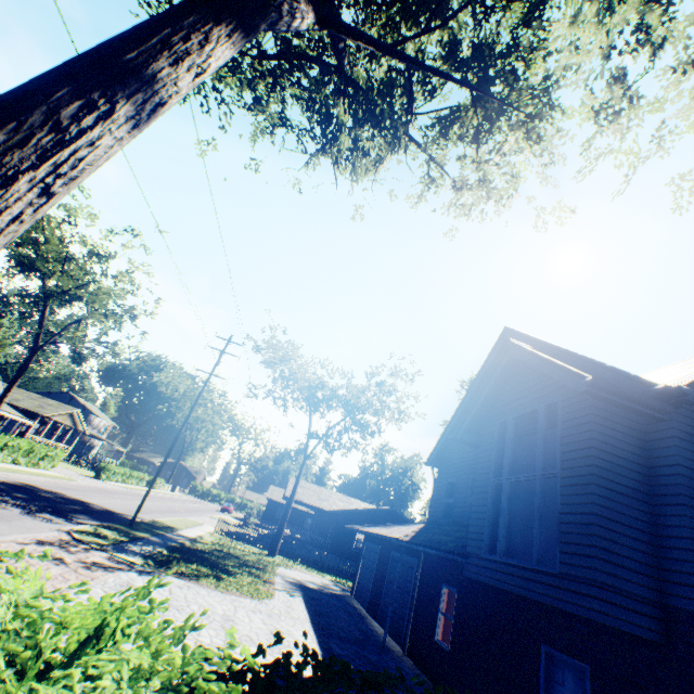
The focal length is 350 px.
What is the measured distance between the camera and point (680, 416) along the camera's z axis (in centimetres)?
644

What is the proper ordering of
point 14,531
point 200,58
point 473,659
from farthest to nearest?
point 14,531 > point 473,659 > point 200,58

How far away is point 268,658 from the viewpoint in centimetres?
816

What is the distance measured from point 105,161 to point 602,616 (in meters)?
8.17

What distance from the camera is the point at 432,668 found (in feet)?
35.0

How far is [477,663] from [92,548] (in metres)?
12.5

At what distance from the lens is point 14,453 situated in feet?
85.5

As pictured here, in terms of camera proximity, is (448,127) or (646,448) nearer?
(646,448)

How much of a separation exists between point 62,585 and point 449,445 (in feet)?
43.6

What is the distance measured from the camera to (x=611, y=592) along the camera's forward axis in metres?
5.42

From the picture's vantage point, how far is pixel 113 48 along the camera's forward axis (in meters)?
2.27

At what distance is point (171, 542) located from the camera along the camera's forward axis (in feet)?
56.9

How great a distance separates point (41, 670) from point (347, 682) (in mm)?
1684

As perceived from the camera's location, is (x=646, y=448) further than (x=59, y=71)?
Yes

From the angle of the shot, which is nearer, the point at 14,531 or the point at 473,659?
the point at 473,659

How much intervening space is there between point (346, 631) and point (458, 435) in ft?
28.4

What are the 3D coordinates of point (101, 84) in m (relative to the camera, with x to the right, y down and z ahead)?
(-1.51, -1.62, 2.14)

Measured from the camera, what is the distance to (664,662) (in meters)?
5.21

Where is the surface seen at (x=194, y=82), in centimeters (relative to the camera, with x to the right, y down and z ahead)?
(-123, -213, 280)

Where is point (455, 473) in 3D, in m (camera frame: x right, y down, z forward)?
(4.30, 4.98, 13.69)

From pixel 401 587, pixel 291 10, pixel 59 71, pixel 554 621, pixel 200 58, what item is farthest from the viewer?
pixel 401 587

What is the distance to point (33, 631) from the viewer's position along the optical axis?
189cm

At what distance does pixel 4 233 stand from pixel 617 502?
27.7 ft
